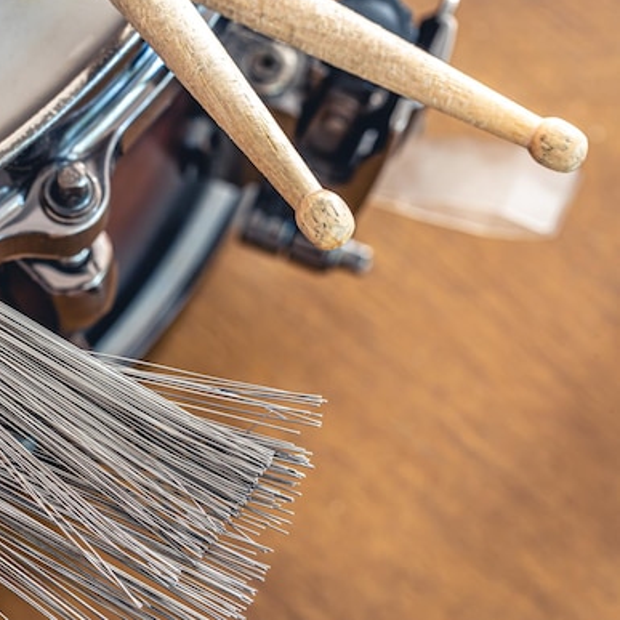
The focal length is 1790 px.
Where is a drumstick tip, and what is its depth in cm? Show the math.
Pixel: (558, 144)
Opposite edges: (534, 132), (583, 159)
Span in pixels = √((583 - 534)² + (159 - 132)²) = 56 px
Physical span ≈ 1.2 cm
Distance from the camera = focal length · physical span / span in pixels = 1790 · 1.2 / 56 = 38.4 cm
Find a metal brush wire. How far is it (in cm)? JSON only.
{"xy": [34, 393], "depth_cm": 38.8}
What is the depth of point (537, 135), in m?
0.381
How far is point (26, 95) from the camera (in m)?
0.416
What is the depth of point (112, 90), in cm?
41.4
